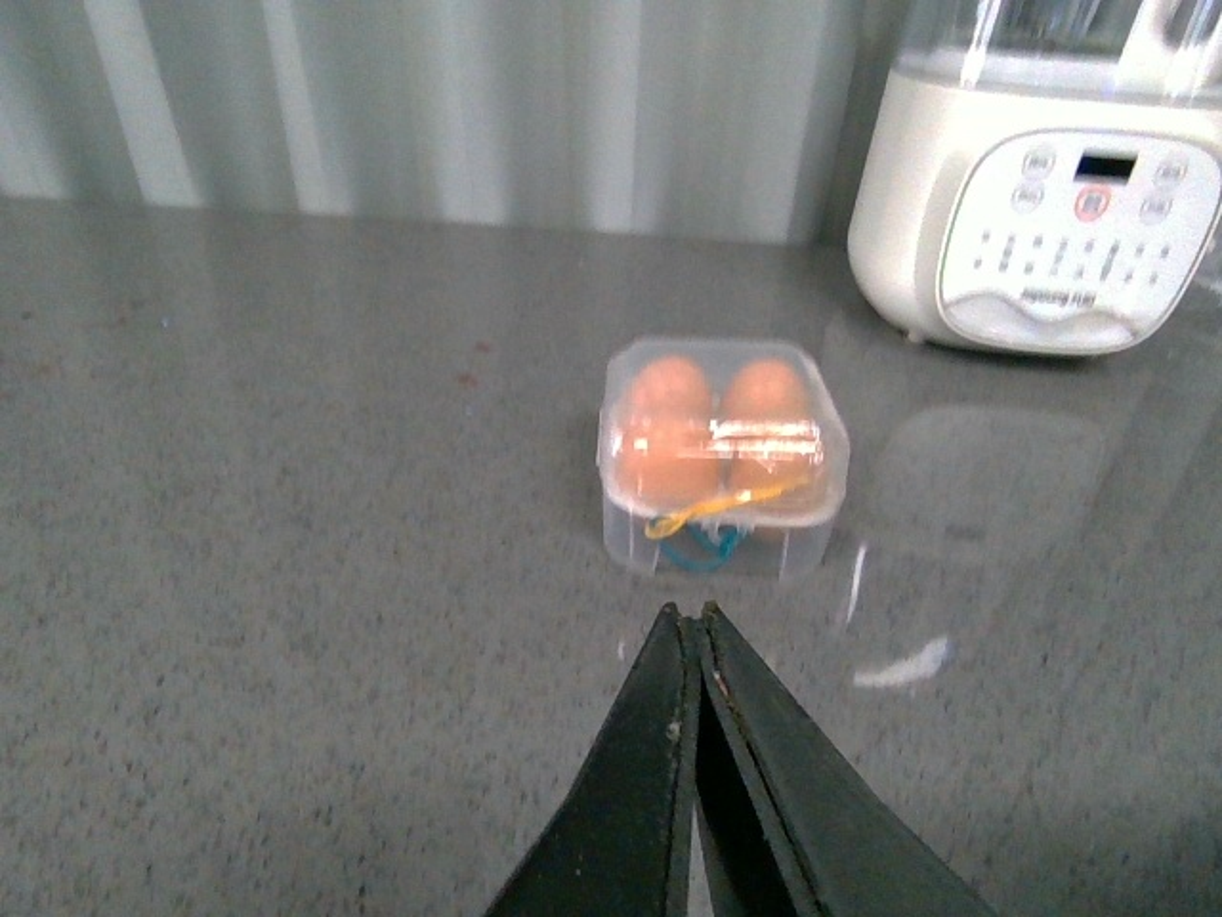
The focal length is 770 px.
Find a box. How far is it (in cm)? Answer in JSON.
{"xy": [722, 440], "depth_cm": 30.2}
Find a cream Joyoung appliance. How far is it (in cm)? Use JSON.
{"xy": [1037, 211], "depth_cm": 45.2}
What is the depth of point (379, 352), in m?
0.489
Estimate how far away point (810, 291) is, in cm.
63.8
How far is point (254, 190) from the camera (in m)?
0.743
